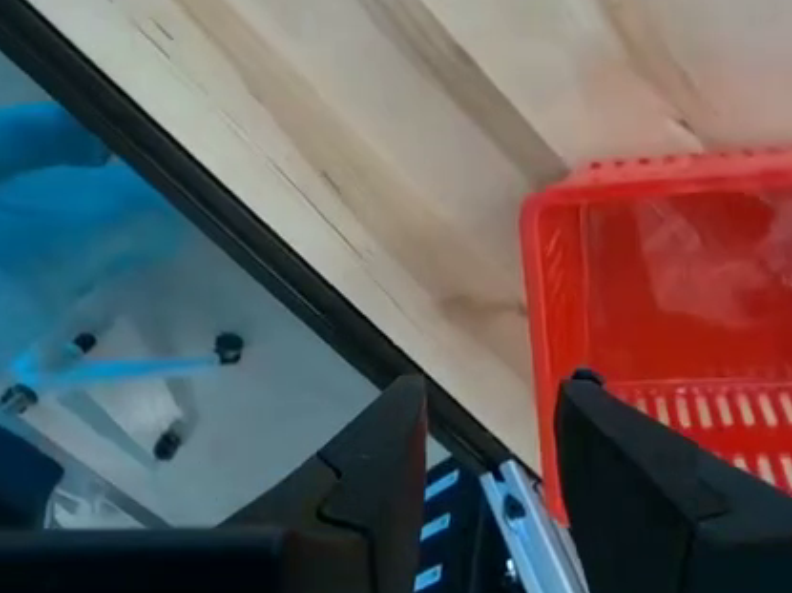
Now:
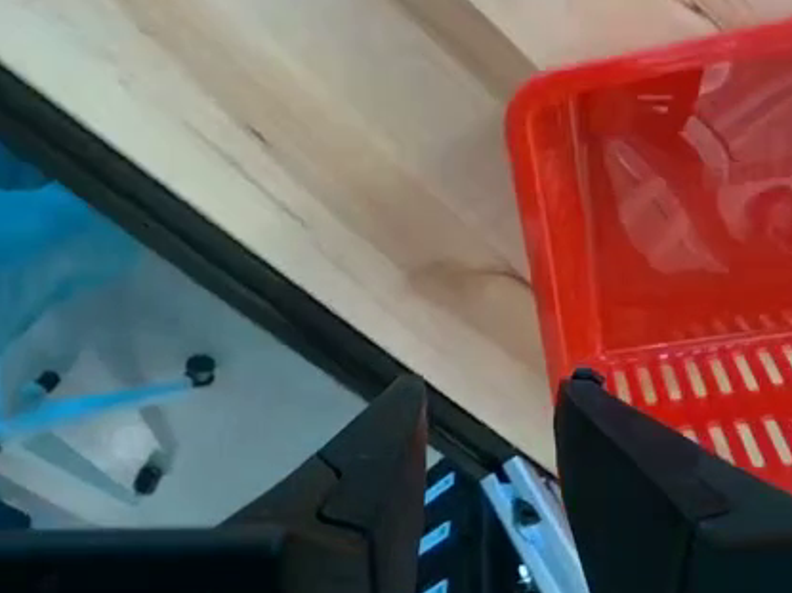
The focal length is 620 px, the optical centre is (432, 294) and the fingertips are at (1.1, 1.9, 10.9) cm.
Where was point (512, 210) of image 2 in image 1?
[520, 270]
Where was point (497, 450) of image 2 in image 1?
[495, 453]
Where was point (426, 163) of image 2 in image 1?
[464, 220]
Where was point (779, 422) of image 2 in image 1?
[743, 454]
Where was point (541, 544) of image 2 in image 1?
[525, 537]
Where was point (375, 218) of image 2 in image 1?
[418, 257]
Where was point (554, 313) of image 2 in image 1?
[545, 351]
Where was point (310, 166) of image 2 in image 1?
[370, 211]
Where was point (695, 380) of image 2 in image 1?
[668, 413]
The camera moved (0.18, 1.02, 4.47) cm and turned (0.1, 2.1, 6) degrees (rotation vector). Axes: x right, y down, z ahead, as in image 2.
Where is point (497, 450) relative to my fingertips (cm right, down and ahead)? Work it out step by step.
Same point in image 1: (495, 453)
Lens distortion: small
Corrected for the turn = (495, 453) rotated by (-0.1, -2.1, -6) degrees = (488, 447)
Shift in x = 488 - 497 = -9 px, too small to triangulate
Depth ≈ 22.6 cm
Right of the camera = (x - centre x) * depth / focal length = (497 - 432) * 22.6 / 620 = 2.4 cm
Down from the camera = (y - centre y) * depth / focal length = (450 - 294) * 22.6 / 620 = 5.7 cm
From the fingertips = (right, down, depth) - fingertips = (2.4, 5.7, 22.6) - (1.1, 1.9, 10.9) = (1.3, 3.8, 11.7) cm
Would the fingertips close on that exact spot? no
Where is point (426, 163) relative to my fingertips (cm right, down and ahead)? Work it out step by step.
Same point in image 1: (464, 220)
Lens distortion: small
Corrected for the turn = (464, 220) rotated by (-0.1, -2.1, -6) degrees = (433, 219)
Shift in y = 219 - 163 = 56 px
Pixels from centre = 219 - 294 = -75 px
Depth = (focal length * move down - pixels from centre * move ahead) / shift = (620 * 1.02 - (-75) * 4.47) / 56 = (632.4 - (-335.25)) / 56 = 967.65 / 56 = 17.3 cm
Right of the camera = (x - centre x) * depth / focal length = (426 - 432) * 17.3 / 620 = -0.2 cm
Down from the camera = (y - centre y) * depth / focal length = (163 - 294) * 17.3 / 620 = -3.7 cm
From the fingertips = (right, down, depth) - fingertips = (-0.2, -3.7, 17.3) - (1.1, 1.9, 10.9) = (-1.3, -5.6, 6.4) cm
Would the fingertips close on that exact spot? no
